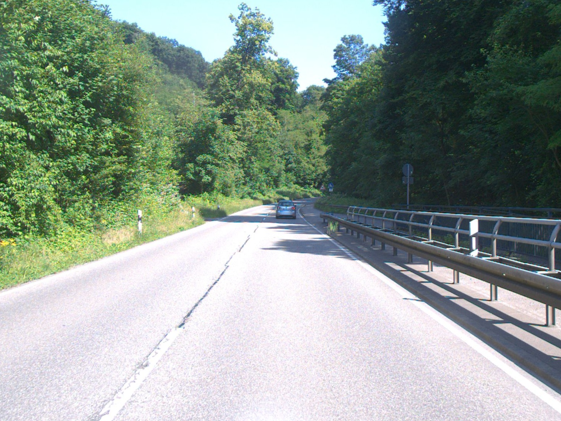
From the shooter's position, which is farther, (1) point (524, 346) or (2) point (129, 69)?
(2) point (129, 69)

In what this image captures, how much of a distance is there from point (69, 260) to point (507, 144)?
2314cm

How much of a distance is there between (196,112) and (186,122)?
86.7 inches

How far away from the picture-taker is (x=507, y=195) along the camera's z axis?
3171 cm

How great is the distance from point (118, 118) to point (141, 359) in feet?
61.5

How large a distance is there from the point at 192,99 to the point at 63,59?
174ft

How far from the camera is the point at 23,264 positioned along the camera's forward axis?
13.1 meters

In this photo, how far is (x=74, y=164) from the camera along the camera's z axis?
2099 centimetres

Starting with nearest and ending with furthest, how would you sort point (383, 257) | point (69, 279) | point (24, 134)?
point (69, 279), point (24, 134), point (383, 257)

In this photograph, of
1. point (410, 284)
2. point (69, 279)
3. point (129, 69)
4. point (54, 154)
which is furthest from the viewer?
point (129, 69)

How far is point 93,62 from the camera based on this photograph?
1949 cm

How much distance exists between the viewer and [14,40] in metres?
15.1

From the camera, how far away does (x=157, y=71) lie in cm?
2330

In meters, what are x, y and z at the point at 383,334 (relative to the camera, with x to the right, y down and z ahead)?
(1.23, 1.41, 7.46)

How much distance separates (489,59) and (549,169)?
18.8 feet

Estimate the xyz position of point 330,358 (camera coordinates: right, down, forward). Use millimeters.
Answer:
(500, 1411, 6242)

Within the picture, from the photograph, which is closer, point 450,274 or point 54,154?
point 450,274

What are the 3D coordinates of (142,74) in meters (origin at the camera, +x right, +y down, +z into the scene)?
(-5.06, -4.75, 22.82)

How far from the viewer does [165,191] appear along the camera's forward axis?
4590cm

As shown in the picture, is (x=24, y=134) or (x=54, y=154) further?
(x=54, y=154)

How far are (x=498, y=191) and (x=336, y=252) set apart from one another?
15761mm

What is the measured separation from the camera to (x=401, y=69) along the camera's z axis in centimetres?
3989

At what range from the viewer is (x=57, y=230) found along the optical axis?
1865 cm
